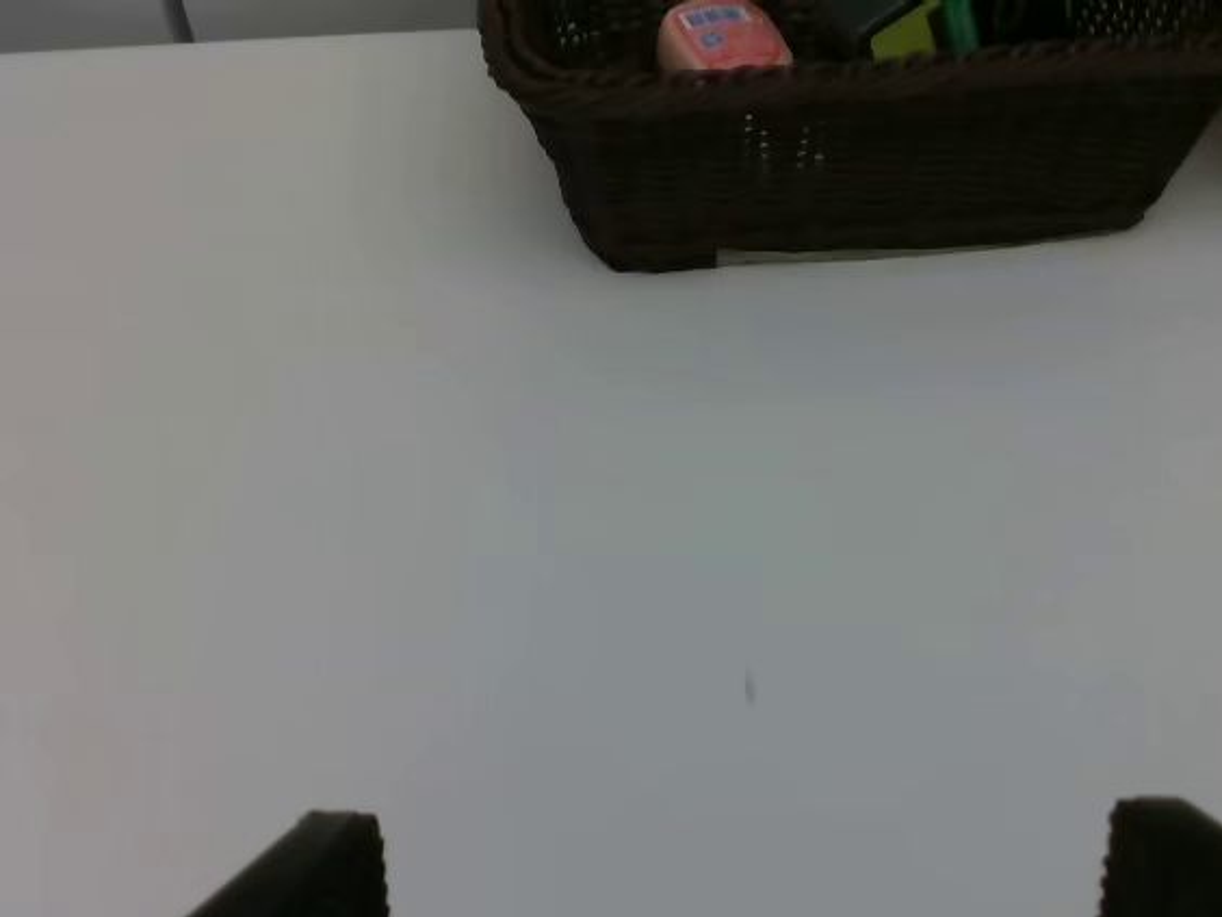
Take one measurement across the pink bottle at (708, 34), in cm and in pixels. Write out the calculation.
Real size ~ 5.1 cm
Edge pixels: (658, 37), (780, 32)
Apparent size = sqrt((780 - 658)**2 + (37 - 32)**2) = 122 px
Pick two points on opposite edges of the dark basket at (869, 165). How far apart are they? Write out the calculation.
Real size ~ 25.6 cm
Edge pixels: (536, 136), (1201, 136)
Apparent size = 1201 - 536 = 665 px
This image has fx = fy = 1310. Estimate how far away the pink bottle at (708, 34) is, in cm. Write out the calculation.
Depth = focal length * real size / apparent size = 1310 * 5.1 / 122 = 54.8 cm
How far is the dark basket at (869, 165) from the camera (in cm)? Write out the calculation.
Depth = focal length * real size / apparent size = 1310 * 25.6 / 665 = 50.4 cm
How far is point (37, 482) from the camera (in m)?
0.481
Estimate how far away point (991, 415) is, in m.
0.504
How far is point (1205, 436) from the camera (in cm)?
49.8
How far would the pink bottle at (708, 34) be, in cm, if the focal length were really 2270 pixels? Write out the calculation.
Depth = focal length * real size / apparent size = 2270 * 5.1 / 122 = 94.9 cm
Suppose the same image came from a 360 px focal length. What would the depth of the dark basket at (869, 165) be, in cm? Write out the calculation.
Depth = focal length * real size / apparent size = 360 * 25.6 / 665 = 13.9 cm
